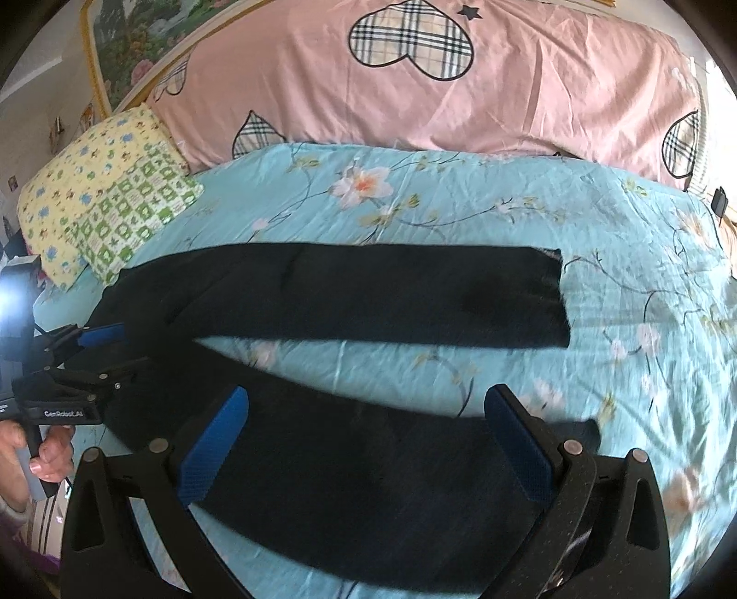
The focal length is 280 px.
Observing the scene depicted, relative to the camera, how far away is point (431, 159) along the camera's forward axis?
0.406 meters

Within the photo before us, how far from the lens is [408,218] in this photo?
32.1 centimetres

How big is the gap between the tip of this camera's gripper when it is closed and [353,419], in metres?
0.065

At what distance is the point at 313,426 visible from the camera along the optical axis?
0.593 feet

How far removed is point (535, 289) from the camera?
214mm

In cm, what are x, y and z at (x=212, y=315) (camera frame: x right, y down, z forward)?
(-16.1, 0.9, 26.3)

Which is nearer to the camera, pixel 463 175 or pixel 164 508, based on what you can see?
pixel 164 508

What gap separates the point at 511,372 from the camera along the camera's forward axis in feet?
0.596

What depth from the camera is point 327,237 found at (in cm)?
33.6

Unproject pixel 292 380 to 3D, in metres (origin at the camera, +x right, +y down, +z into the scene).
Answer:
(-0.057, 0.057, 0.208)

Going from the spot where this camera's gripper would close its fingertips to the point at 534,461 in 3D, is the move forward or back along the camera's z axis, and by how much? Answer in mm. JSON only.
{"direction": "back", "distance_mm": 62}

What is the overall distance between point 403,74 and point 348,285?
38.7 cm

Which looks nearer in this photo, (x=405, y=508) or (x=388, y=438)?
(x=405, y=508)

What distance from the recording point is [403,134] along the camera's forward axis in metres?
0.433

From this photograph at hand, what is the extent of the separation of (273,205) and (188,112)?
421mm

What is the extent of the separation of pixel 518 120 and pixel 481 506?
19.97 inches

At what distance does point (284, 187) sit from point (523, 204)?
36.5 cm

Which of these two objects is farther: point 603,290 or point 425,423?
point 603,290

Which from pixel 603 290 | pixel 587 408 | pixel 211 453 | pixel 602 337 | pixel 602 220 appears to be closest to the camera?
pixel 211 453

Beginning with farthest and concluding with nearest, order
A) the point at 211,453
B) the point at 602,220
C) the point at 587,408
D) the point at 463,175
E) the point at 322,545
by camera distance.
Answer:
the point at 463,175 > the point at 602,220 > the point at 587,408 > the point at 322,545 > the point at 211,453

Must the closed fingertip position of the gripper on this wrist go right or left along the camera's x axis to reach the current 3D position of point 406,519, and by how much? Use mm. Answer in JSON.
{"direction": "right", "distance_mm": 22}

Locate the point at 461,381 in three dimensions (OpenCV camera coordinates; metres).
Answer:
(0.065, 0.053, 0.186)

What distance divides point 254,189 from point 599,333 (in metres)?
0.535

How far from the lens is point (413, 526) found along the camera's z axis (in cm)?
12.6

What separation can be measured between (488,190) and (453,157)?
4.50 inches

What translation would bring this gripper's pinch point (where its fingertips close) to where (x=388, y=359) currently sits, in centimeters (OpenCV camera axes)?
(1.4, 0.3, 8.0)

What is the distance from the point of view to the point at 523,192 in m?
0.317
